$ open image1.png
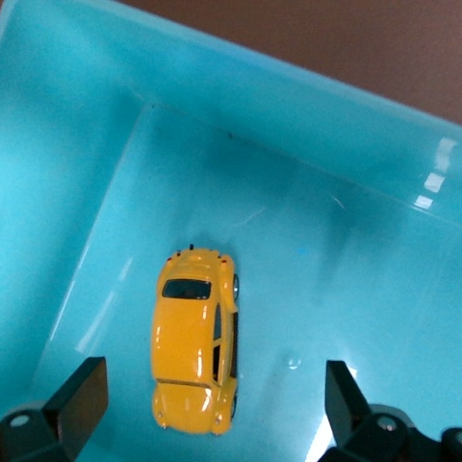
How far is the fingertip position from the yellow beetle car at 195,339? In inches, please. The distance from the fingertips to the yellow beetle car at 195,339 is 1.3 inches.
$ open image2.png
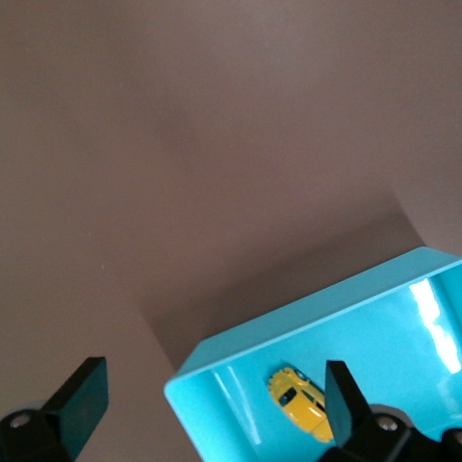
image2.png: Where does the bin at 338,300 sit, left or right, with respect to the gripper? The side of the gripper that the bin at 338,300 is on is the right.
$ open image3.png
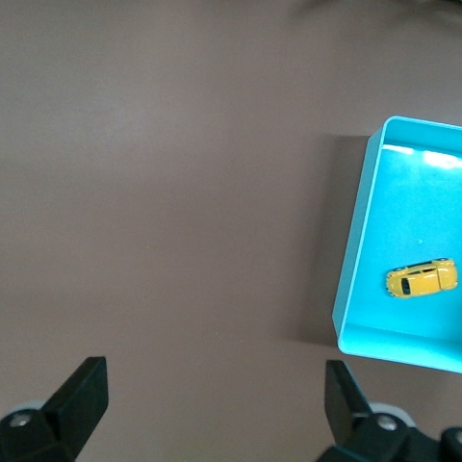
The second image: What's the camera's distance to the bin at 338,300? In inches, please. Measured from the camera, the bin at 338,300 is 14.3 inches away.
